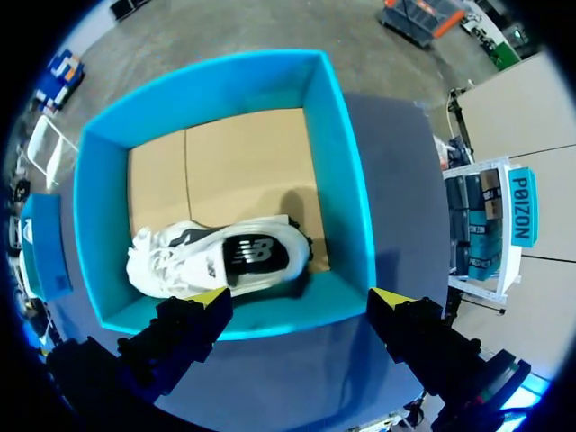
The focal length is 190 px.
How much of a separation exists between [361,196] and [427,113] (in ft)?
5.747

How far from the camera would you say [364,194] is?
168 millimetres

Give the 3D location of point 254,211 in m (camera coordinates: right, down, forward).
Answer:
(-0.071, -0.015, 0.286)

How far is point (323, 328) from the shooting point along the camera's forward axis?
30.6 cm

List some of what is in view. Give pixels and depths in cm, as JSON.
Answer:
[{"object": "white shoe", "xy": [217, 256], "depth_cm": 17.7}]

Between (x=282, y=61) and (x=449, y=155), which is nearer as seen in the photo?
(x=282, y=61)

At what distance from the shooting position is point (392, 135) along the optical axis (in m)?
0.326

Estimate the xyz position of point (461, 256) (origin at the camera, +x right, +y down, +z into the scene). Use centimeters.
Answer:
(108.6, 24.0, 92.3)

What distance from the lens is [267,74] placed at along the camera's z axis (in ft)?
0.613

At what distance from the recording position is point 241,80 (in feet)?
0.616

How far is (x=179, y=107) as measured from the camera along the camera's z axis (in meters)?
0.199

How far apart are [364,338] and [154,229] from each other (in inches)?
17.87

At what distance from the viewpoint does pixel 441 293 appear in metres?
0.356

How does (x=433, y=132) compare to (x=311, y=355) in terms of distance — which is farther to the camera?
(x=433, y=132)

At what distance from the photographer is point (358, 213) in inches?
6.90

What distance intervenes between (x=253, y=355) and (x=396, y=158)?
473 mm

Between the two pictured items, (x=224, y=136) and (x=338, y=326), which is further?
(x=338, y=326)

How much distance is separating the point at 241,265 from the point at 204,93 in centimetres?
24.4
